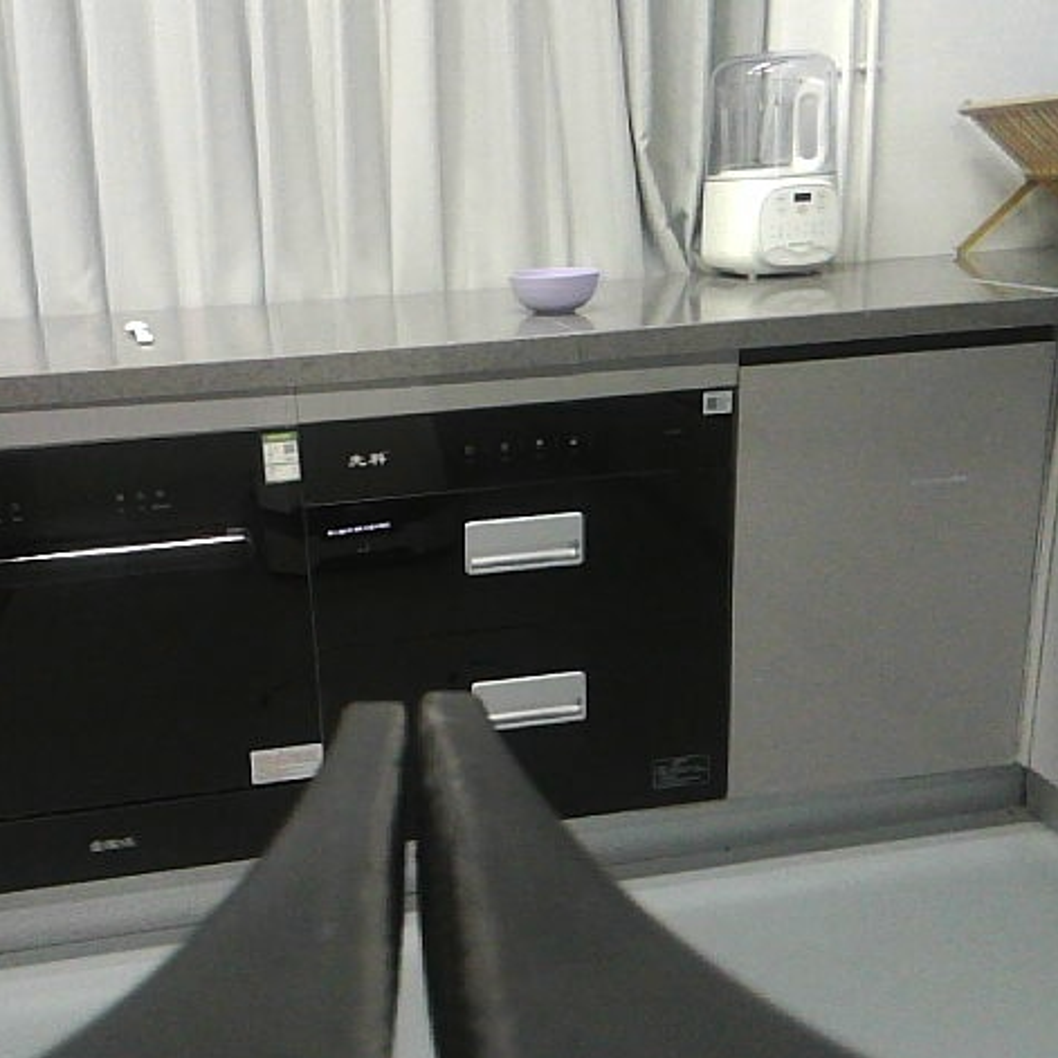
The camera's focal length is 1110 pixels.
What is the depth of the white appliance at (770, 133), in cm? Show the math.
True span: about 35.9 cm
Edges: (770, 55), (770, 272)
Apparent span = 272 - 55 = 217 px
Depth = focal length * true span / apparent span = 1110 * 35.9 / 217 = 183.6 cm
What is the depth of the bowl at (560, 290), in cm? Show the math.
True span: about 11.1 cm
Edges: (515, 290), (594, 290)
Apparent span = 594 - 515 = 79 px
Depth = focal length * true span / apparent span = 1110 * 11.1 / 79 = 156.0 cm
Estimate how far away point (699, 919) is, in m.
1.58
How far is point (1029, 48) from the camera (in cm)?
206.0
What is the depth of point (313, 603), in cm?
148.5
